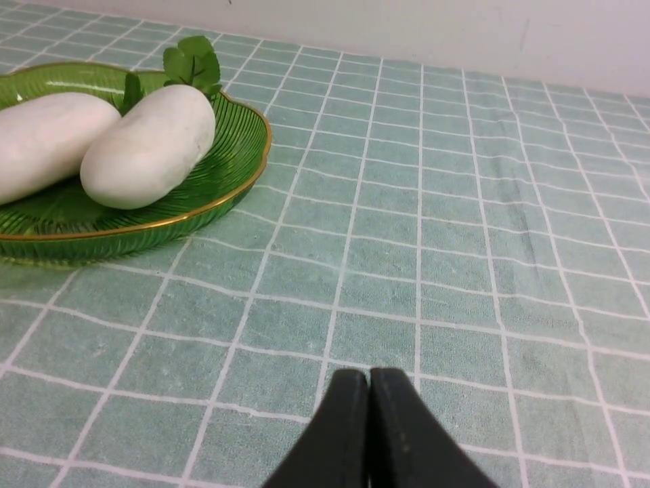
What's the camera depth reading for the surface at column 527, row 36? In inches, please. 27.2
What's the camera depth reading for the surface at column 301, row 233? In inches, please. 16.2
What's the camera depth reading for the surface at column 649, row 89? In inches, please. 27.9
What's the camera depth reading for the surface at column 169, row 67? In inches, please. 18.6
